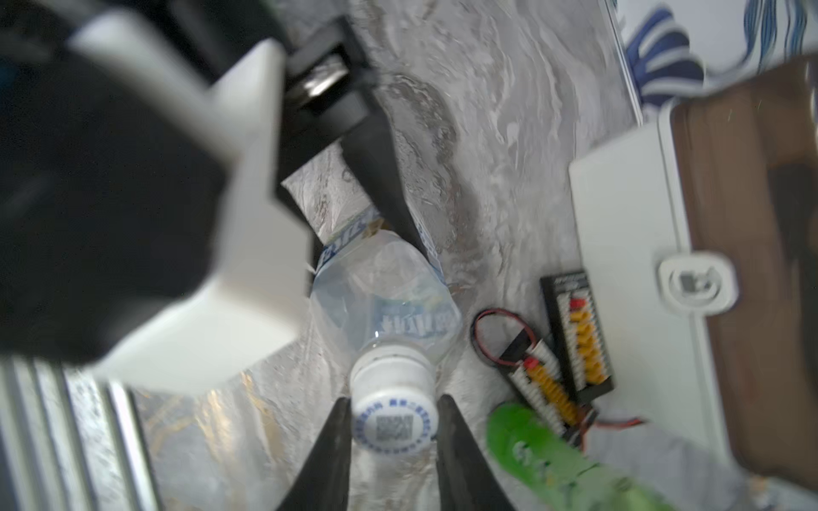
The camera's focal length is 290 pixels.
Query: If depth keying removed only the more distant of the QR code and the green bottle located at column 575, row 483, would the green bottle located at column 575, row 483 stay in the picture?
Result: no
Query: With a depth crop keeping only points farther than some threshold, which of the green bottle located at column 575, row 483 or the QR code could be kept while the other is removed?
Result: the green bottle
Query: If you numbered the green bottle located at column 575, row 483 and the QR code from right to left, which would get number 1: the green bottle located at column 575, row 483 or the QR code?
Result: the green bottle
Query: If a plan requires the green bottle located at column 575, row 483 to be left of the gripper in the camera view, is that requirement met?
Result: no
